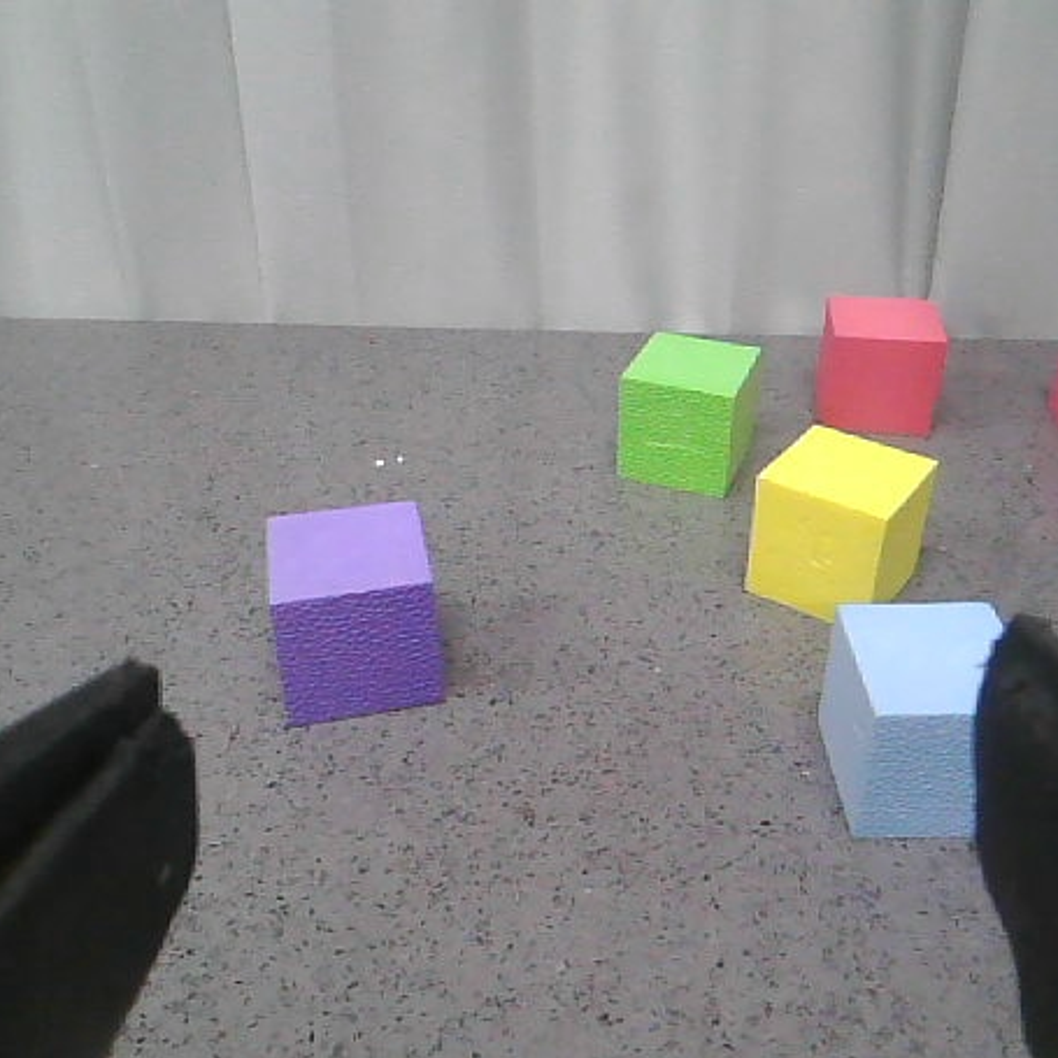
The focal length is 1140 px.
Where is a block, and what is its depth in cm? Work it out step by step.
Position in the image: (356, 622)
Endpoints: (339, 509), (369, 711)
Apparent size = sqrt((369 - 339)^2 + (711 - 509)^2) = 204 px
True size: about 8.1 cm
Depth = focal length * true size / apparent size = 1140 * 8.1 / 204 = 45.3 cm
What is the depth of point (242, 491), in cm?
58.5
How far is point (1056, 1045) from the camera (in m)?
0.09
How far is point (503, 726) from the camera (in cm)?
44.5
